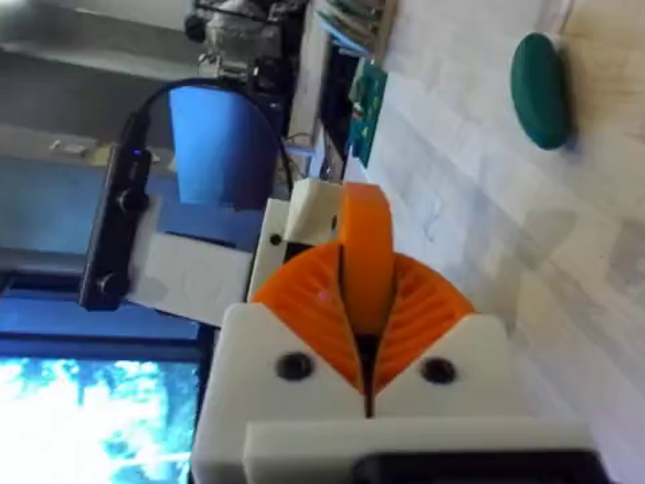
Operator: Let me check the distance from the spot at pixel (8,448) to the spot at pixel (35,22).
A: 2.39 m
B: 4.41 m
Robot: B
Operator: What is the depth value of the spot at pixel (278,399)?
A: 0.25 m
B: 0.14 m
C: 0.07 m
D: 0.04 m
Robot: B
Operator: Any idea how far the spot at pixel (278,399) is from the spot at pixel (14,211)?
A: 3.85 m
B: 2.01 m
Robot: A
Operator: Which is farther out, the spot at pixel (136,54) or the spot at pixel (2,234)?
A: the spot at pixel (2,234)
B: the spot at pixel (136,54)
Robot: B
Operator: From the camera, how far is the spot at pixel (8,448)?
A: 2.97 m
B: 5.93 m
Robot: A
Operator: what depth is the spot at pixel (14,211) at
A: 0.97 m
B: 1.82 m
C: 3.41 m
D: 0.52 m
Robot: C
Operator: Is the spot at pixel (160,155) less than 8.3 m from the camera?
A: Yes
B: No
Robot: A
